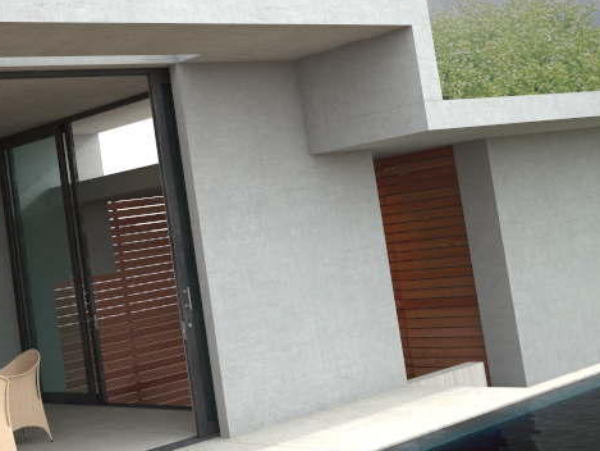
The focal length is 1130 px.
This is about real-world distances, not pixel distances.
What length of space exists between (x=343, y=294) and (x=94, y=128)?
489 cm

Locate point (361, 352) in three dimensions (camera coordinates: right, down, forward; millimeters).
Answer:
(579, 1205, 11028)

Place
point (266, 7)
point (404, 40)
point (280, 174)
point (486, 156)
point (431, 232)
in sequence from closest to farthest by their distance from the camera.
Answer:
point (266, 7), point (404, 40), point (280, 174), point (486, 156), point (431, 232)

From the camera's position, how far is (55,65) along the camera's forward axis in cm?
901

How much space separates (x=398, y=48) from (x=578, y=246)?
4862 mm

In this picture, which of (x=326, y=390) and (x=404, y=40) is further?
(x=326, y=390)

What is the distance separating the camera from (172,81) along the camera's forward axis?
32.5 ft

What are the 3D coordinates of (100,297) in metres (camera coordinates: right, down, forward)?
(-2.69, 0.97, 15.22)

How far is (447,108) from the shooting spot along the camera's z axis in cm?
992

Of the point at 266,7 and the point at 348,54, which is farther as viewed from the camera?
the point at 348,54

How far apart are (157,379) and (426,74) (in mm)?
7533

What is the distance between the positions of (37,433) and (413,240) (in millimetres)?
5150

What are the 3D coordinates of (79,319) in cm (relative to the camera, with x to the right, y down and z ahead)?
(-250, 106, 1284)

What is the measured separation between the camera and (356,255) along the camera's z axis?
11116mm

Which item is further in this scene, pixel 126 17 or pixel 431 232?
pixel 431 232

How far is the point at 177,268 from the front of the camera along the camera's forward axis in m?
9.88

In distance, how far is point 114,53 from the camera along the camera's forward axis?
347 inches

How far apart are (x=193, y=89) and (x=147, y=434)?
3168 mm

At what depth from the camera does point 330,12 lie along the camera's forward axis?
356 inches

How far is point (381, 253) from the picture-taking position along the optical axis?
37.3 feet

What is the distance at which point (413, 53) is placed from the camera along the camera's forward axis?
9737 mm

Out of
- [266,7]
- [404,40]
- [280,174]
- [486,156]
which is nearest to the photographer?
[266,7]

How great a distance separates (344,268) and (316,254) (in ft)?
1.27
